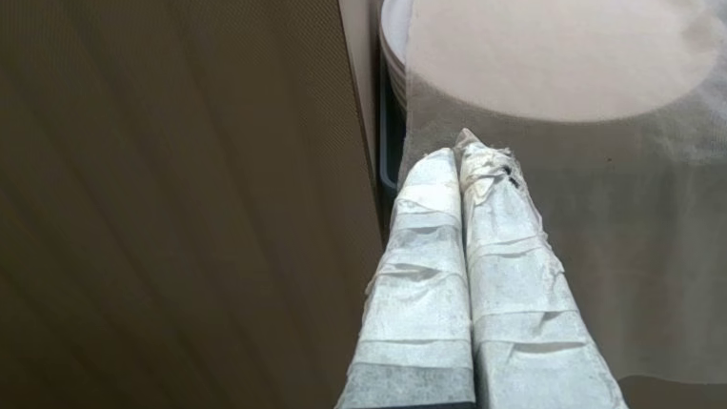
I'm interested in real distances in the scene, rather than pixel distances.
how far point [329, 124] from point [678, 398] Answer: Best guess: 46.4 centimetres.
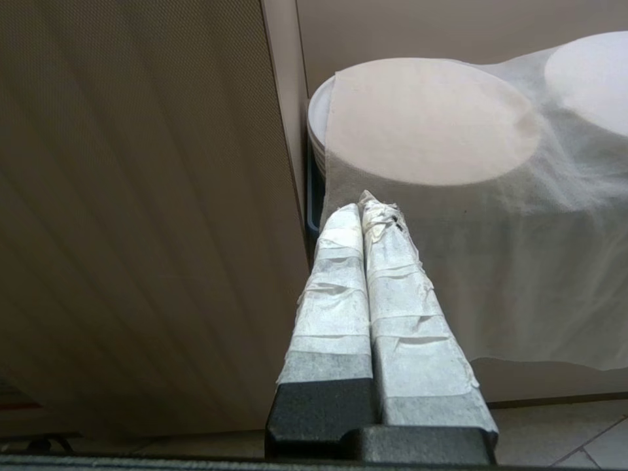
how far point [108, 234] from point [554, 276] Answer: Best guess: 42.5 centimetres.
